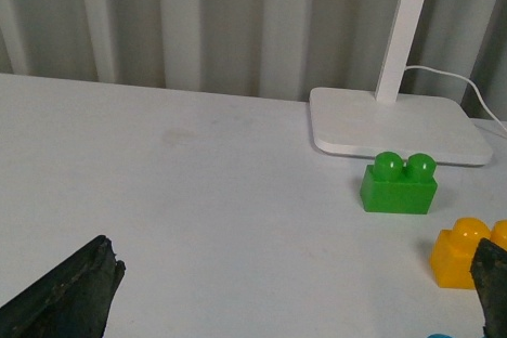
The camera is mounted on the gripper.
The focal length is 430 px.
What depth does the camera see the block at (394, 186) at? Give it in centimetres. Just the number.

43.3

Tell me how wide the block at (394, 186) is. Give it in centimetres. Just the number.

7.3

